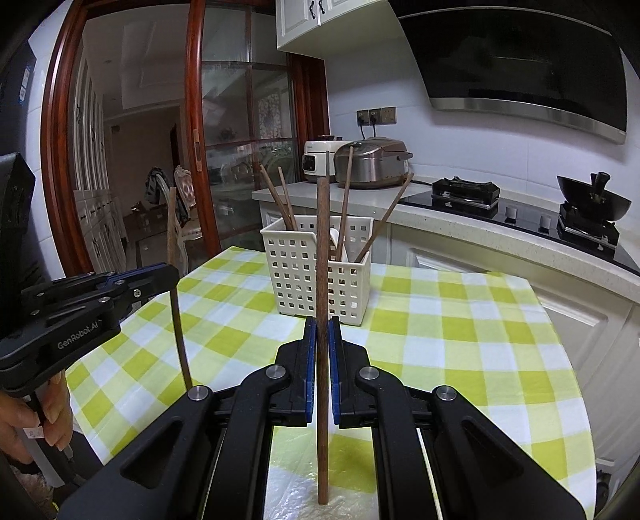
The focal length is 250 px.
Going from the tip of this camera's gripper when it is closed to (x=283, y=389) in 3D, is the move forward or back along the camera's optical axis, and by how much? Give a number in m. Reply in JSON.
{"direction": "back", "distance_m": 0.057}

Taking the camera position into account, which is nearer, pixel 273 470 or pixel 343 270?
pixel 273 470

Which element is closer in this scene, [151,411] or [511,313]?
[151,411]

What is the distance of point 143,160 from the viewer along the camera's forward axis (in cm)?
373.1

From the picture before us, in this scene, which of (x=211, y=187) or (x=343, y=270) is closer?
(x=343, y=270)

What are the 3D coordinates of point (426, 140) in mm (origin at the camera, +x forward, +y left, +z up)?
(1002, -500, 593)

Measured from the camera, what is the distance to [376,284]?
1.543 feet

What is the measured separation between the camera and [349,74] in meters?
1.13

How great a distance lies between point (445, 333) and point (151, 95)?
513.7cm

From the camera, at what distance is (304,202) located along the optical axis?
90.0cm

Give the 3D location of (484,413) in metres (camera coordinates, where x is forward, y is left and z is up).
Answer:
(0.195, -0.183, -0.167)

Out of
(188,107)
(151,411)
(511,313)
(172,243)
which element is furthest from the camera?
(188,107)

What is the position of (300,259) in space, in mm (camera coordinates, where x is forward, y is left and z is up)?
(342, 30, 7)

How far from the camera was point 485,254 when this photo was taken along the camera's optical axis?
48.6 centimetres

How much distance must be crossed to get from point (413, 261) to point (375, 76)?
1065 millimetres

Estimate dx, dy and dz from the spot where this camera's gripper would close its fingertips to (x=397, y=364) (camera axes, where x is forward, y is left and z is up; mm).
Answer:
(159, -96, -91)

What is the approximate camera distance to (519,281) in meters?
0.42

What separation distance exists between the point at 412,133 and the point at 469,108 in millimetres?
354

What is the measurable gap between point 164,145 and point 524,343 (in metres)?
5.81

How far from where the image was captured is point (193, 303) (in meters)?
0.45

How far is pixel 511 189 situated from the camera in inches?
30.88

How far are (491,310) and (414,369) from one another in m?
0.20

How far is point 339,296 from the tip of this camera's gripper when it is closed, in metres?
0.22

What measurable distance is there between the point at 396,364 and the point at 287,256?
208 millimetres

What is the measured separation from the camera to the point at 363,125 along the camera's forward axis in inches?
48.07

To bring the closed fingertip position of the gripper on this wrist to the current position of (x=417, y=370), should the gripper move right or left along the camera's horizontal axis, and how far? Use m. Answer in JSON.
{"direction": "right", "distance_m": 0.119}

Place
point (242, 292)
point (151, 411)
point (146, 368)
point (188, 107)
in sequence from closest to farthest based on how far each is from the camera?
point (151, 411) → point (146, 368) → point (242, 292) → point (188, 107)
